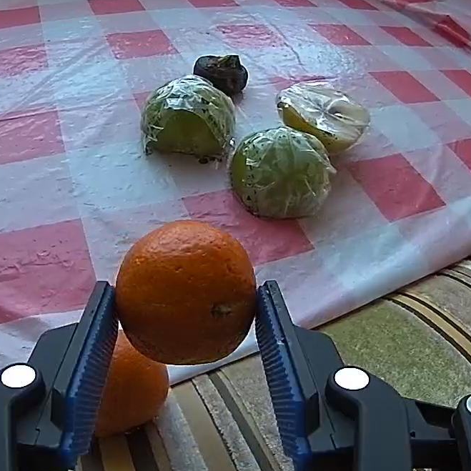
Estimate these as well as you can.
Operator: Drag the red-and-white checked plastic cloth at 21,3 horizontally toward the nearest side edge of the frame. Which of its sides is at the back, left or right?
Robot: right
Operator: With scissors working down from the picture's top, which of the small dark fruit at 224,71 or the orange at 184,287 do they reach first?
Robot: the small dark fruit
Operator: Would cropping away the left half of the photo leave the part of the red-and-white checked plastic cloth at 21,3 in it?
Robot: no
